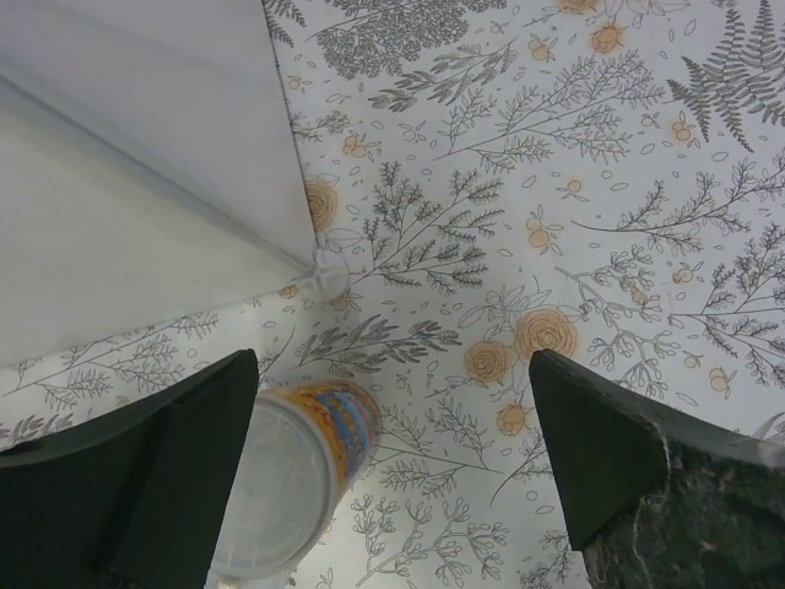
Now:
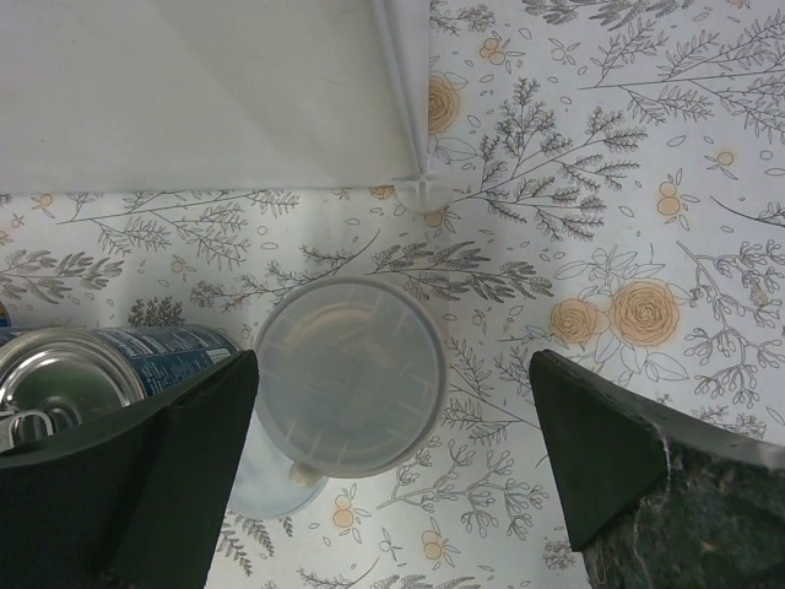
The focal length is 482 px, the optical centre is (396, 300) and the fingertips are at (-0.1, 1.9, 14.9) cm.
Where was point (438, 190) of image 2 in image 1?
[334, 279]
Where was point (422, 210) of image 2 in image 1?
[325, 299]
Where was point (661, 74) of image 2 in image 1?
[500, 129]
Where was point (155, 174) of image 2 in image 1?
[79, 332]
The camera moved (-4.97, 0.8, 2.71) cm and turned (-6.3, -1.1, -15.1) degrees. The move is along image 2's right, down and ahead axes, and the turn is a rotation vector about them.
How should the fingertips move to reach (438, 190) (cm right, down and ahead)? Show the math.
Same point in image 1: (334, 279)
Lens distortion: small
Without the rotation = (334, 279) rotated by (6.3, 1.1, 15.1) degrees = (357, 212)
Shift in x = 357 - 438 = -81 px
Pixels from centre = 357 - 396 = -39 px
Depth = (focal length * move right - pixels from centre * move ahead) / shift = (482 * (-4.97) - (-39) * 2.71) / (-81) = (-2395.54 - (-105.69)) / (-81) = -2289.85 / (-81) = 28.3 cm
Right of the camera = (x - centre x) * depth / focal length = (438 - 396) * 28.3 / 482 = 2.5 cm
Down from the camera = (y - centre y) * depth / focal length = (190 - 300) * 28.3 / 482 = -6.5 cm
Offset = (right, down, depth) - fingertips = (2.5, -6.5, 28.3) - (-0.1, 1.9, 14.9) = (2.6, -8.4, 13.4) cm
If I closed now, would that point be between the fingertips? no
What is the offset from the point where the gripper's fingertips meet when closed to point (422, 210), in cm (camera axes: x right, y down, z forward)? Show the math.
Same point in image 1: (325, 299)
Lens distortion: small
Without the rotation = (325, 299) rotated by (6.3, 1.1, 15.1) degrees = (343, 229)
Shift in x = 343 - 422 = -79 px
Pixels from centre = 343 - 396 = -53 px
Depth = (focal length * move right - pixels from centre * move ahead) / shift = (482 * (-4.97) - (-53) * 2.71) / (-79) = (-2395.54 - (-143.63)) / (-79) = -2251.91 / (-79) = 28.5 cm
Right of the camera = (x - centre x) * depth / focal length = (422 - 396) * 28.5 / 482 = 1.5 cm
Down from the camera = (y - centre y) * depth / focal length = (210 - 300) * 28.5 / 482 = -5.3 cm
Offset = (right, down, depth) - fingertips = (1.5, -5.3, 28.5) - (-0.1, 1.9, 14.9) = (1.6, -7.2, 13.6) cm
If I closed now, would that point be between the fingertips? no
